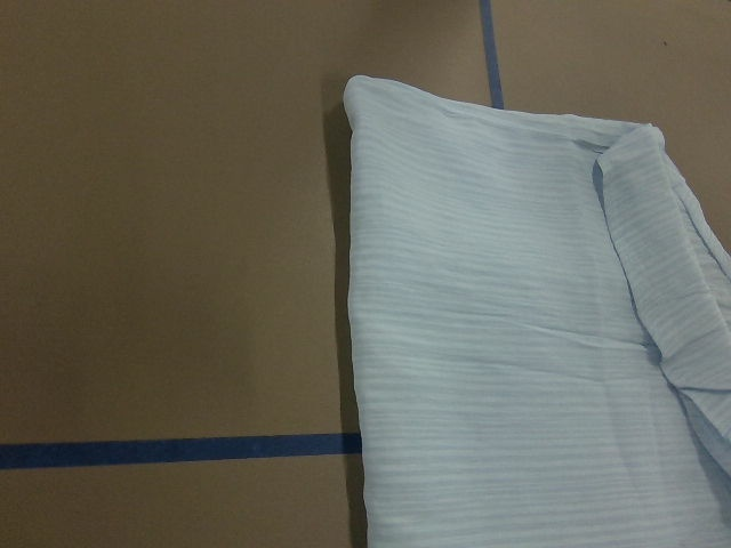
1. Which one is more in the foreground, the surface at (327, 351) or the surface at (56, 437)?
surface at (56, 437)
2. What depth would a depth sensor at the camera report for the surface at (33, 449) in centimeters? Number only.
22.0
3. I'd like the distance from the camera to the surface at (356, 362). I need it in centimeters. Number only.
27.3
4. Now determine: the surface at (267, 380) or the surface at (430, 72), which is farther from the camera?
surface at (430, 72)
